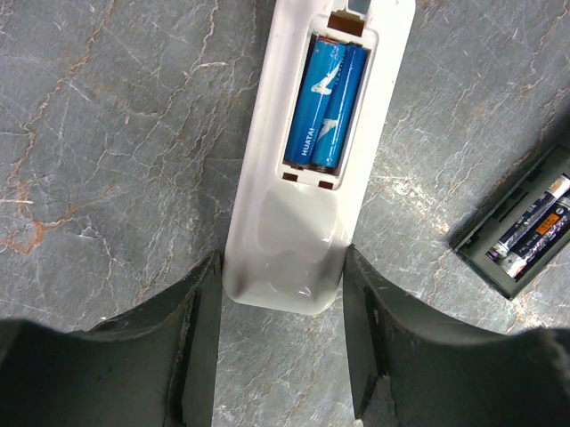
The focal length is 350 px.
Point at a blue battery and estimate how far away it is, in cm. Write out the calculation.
Pixel: (325, 61)
Edge pixels: (295, 163), (332, 41)
Apparent size = √((332 − 295)² + (163 − 41)²) = 127 px
Physical size ≈ 4.4 cm
Depth = focal length × physical size ÷ apparent size = 350 × 4.4 ÷ 127 = 12.1 cm
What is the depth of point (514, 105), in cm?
14.9
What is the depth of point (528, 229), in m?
0.150
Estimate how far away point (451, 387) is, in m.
0.053
